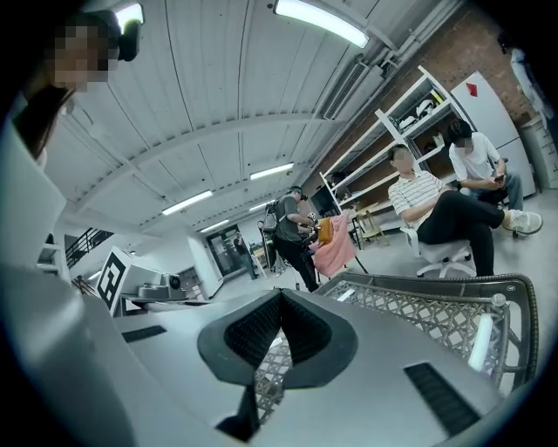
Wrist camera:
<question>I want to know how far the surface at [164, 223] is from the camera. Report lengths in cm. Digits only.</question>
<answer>347.0</answer>
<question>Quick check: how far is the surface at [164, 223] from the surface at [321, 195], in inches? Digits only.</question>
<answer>207.1</answer>
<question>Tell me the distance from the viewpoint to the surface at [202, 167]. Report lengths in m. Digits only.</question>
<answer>2.427</answer>
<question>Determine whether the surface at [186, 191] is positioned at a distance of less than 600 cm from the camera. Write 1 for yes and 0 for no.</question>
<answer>1</answer>
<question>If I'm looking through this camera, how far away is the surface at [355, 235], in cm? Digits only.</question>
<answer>300.4</answer>
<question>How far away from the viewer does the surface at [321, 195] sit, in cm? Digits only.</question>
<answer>412.6</answer>
